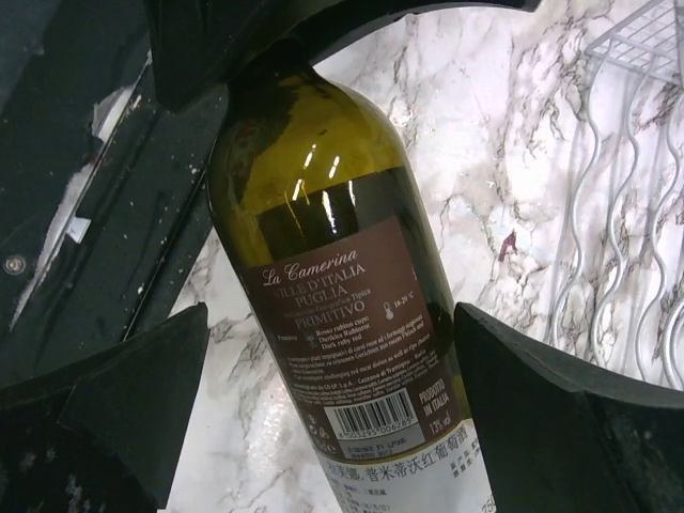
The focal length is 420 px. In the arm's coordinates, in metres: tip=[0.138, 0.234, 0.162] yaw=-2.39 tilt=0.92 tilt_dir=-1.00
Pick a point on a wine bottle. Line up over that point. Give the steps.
Wine bottle: pixel (319, 216)
Spot straight below the gripper: (328, 314)
Gap right in the picture ≈ -0.007 m
Gap up in the picture ≈ 0.032 m
Picture right, in the arm's axes = (cos(yaw), sin(yaw)) = (cos(-2.39), sin(-2.39)) = (-0.731, -0.683)
Picture up, in the arm's axes = (-sin(yaw), cos(yaw)) = (0.683, -0.731)
Move = gap right × picture right + gap up × picture up = -0.007 × (-0.731, -0.683) + 0.032 × (0.683, -0.731) = (0.027, -0.019) m
Target = tip + move = (0.138, 0.234) + (0.027, -0.019) = (0.165, 0.215) m
Length of the move = √(0.027² + (-0.019)²) = 0.033 m
Lined up already (within 0.02 m)? 0.033 ≥ 0.02, so no
